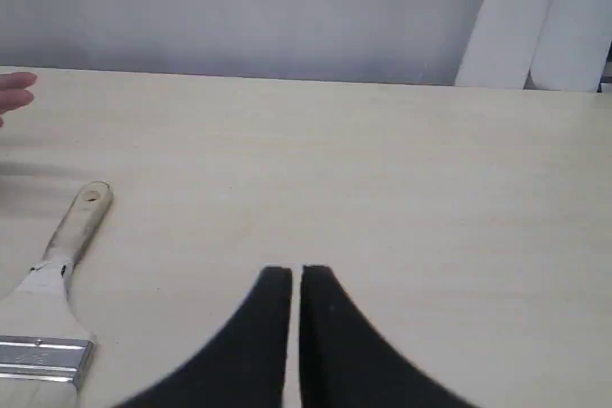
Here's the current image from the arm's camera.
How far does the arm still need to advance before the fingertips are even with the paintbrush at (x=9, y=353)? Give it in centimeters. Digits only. 13.7
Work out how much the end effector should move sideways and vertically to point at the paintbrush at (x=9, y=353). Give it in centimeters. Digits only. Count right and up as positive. -16.5, -12.7
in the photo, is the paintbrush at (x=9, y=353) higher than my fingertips no
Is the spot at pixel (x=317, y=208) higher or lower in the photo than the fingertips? higher
